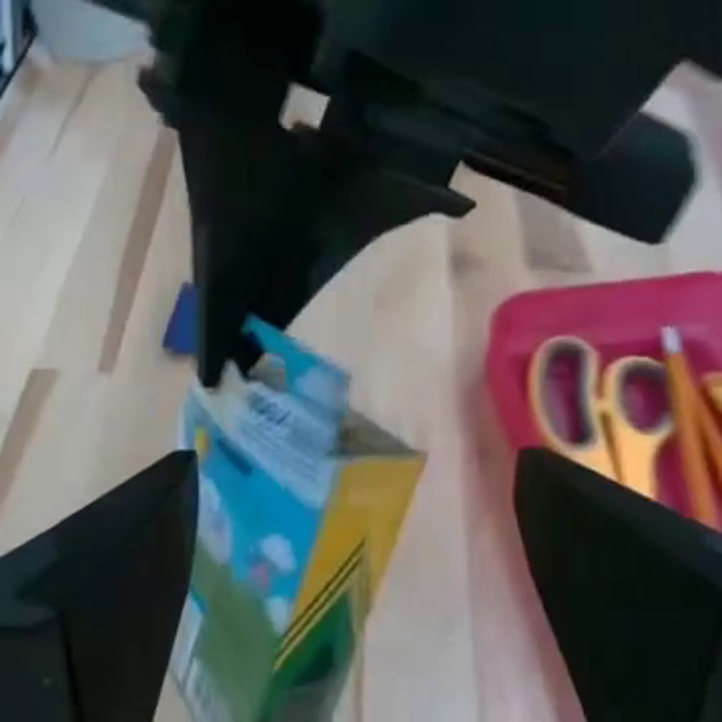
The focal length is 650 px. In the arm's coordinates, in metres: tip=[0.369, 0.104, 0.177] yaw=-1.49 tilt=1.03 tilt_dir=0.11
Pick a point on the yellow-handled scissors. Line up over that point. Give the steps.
Yellow-handled scissors: at (608, 440)
Where the gripper would land: (339, 581)
Offset right in the image ~ 0.135 m
Offset up in the image ~ 0.109 m
Image right, in the arm's axes = (cos(yaw), sin(yaw)) = (cos(-1.49), sin(-1.49)) = (0.081, -0.997)
Image up, in the arm's axes = (-sin(yaw), cos(yaw)) = (0.997, 0.081)
Move = offset right * image right + offset up * image up = 0.135 * (0.081, -0.997) + 0.109 * (0.997, 0.081) = (0.120, -0.126) m
New position = tip + move = (0.369, 0.104) + (0.120, -0.126) = (0.489, -0.022) m
Length of the move = sqrt(0.120**2 + (-0.126)**2) = 0.174 m
Already lined up (within 0.02 m)? 0.174 >= 0.02, so no
